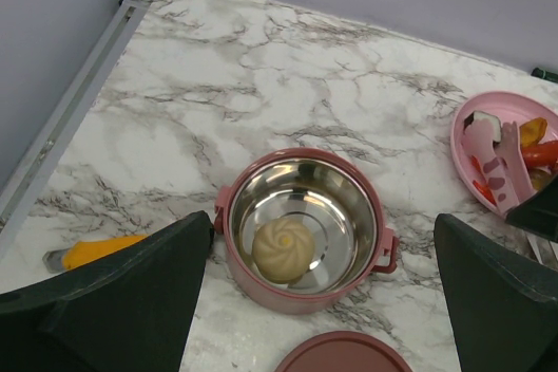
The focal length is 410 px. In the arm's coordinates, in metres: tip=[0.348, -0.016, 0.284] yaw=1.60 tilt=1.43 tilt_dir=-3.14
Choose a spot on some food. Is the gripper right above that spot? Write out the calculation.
Food: at (284, 245)
Going straight down, the gripper lands at: (267, 345)
Error right in the image ~ 0.005 m
Error up in the image ~ 0.079 m
Image right, in the arm's axes = (cos(yaw), sin(yaw)) = (cos(1.60), sin(1.60)) = (-0.029, 1.000)
Image up, in the arm's axes = (-sin(yaw), cos(yaw)) = (-1.000, -0.029)
Move = error right * image right + error up * image up = 0.005 * (-0.029, 1.000) + 0.079 * (-1.000, -0.029) = (-0.079, 0.003) m
New position = tip + move = (0.348, -0.016) + (-0.079, 0.003) = (0.269, -0.013) m
Length of the move = sqrt((-0.079)**2 + 0.003**2) = 0.079 m
Lined up (within 0.02 m)? 0.079 >= 0.02, so no
